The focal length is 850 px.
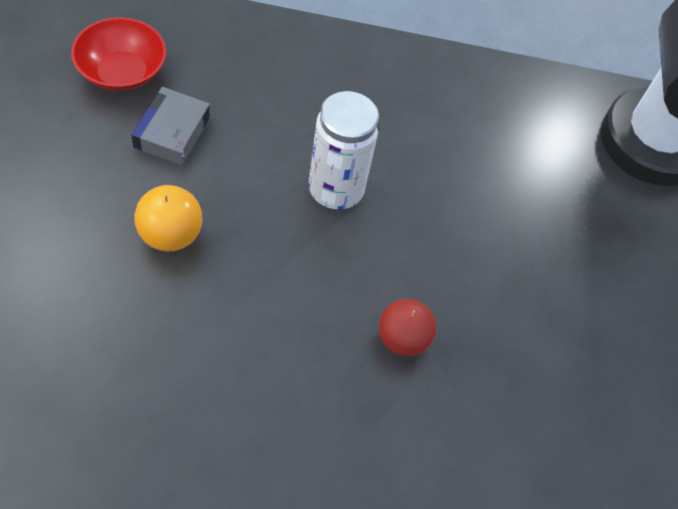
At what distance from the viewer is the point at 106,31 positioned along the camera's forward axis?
1.106m

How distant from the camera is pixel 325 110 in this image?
0.922m

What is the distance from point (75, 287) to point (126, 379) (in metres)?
0.126

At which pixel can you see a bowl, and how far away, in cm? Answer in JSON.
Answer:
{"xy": [118, 54], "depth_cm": 111.4}

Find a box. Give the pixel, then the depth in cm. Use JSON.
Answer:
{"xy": [171, 125], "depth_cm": 103.6}

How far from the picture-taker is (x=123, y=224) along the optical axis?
0.991 metres

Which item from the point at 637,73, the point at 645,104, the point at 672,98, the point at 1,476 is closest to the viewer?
the point at 1,476

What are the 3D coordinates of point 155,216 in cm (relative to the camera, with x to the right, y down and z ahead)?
(-19.9, -4.1, 92.6)

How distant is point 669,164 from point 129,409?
0.722 m

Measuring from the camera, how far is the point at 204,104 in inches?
41.66

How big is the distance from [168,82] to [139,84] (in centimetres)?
5.5

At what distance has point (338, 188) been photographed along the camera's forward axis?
3.242 ft

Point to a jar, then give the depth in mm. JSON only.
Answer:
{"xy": [343, 149], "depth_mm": 926}

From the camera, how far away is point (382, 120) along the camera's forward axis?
1111 mm

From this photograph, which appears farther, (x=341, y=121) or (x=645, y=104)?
(x=645, y=104)

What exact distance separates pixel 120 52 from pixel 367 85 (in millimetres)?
327

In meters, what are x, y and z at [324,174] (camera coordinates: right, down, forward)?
(-0.017, -0.092, 0.976)

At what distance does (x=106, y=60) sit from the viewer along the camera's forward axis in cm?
110.7

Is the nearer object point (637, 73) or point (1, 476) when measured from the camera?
point (1, 476)

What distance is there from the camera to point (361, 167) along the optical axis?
3.159 ft
